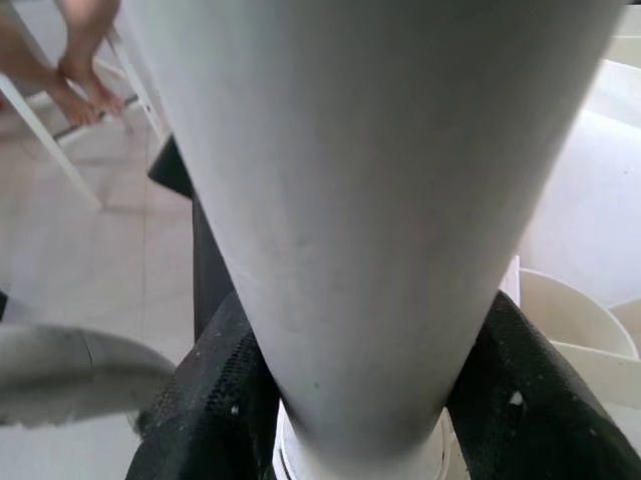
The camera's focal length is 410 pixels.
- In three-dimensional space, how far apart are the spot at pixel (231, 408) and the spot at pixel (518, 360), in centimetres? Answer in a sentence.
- From the spot at pixel (231, 408) to the spot at pixel (518, 360) it is 4.3 centimetres.
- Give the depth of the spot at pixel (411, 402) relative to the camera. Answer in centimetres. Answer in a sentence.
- The spot at pixel (411, 402) sits 6.6 centimetres from the camera.
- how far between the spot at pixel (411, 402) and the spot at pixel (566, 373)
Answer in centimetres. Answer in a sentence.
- In the real scene, the spot at pixel (411, 402) and the spot at pixel (566, 373) are separated by 2.4 centimetres, point to point.
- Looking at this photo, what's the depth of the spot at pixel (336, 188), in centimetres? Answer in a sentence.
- The spot at pixel (336, 188) lies at roughly 5.5 centimetres from the camera.
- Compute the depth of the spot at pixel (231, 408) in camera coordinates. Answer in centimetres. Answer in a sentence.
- The spot at pixel (231, 408) sits 5.7 centimetres from the camera.
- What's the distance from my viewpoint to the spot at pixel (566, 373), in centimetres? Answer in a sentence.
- As far as I can tell, the spot at pixel (566, 373) is 6.3 centimetres from the camera.
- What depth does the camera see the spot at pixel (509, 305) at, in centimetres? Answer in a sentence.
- The camera sees the spot at pixel (509, 305) at a depth of 7.5 centimetres.
